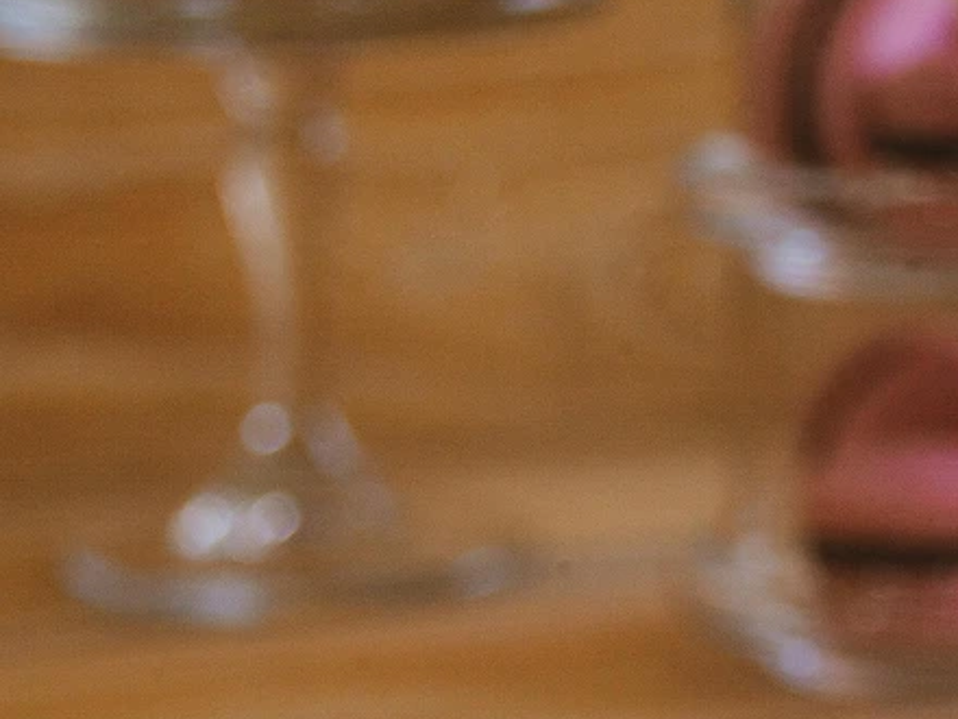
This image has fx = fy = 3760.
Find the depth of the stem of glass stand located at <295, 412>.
around 79.2 centimeters

